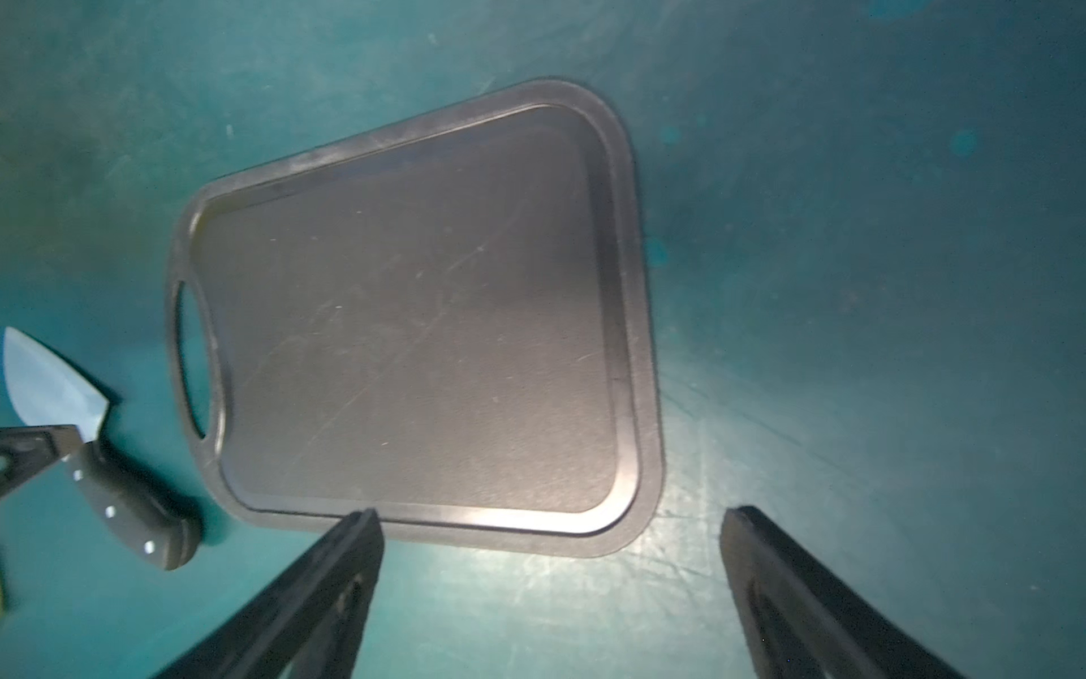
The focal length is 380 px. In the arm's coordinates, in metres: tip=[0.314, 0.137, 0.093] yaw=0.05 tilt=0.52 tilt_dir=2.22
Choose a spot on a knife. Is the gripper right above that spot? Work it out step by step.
Knife: at (103, 471)
Going straight down, the gripper lands at: (607, 447)
Error right in the image ≈ -0.361 m
Error up in the image ≈ -0.050 m
Image right, in the arm's axes = (cos(yaw), sin(yaw)) = (cos(0.05), sin(0.05)) = (0.999, 0.050)
Image up, in the arm's axes = (-sin(yaw), cos(yaw)) = (-0.050, 0.999)
Move = error right * image right + error up * image up = -0.361 * (0.999, 0.050) + (-0.050) * (-0.050, 0.999) = (-0.358, -0.068) m
New position = tip + move = (0.314, 0.137) + (-0.358, -0.068) = (-0.044, 0.069) m
Length of the move = sqrt((-0.358)^2 + (-0.068)^2) = 0.364 m
Lined up (within 0.02 m)? 0.364 >= 0.02, so no
